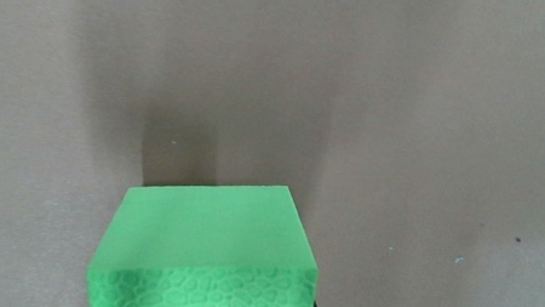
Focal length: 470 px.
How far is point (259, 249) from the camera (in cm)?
13.0
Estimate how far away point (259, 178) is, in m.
0.200
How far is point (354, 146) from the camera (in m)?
0.201
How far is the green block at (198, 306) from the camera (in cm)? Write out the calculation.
Real size: about 5.8 cm
Edge pixels: (91, 306), (311, 306)
Apparent size = 311 - 91 = 220 px
Depth = focal length * real size / apparent size = 470 * 5.8 / 220 = 12.4 cm
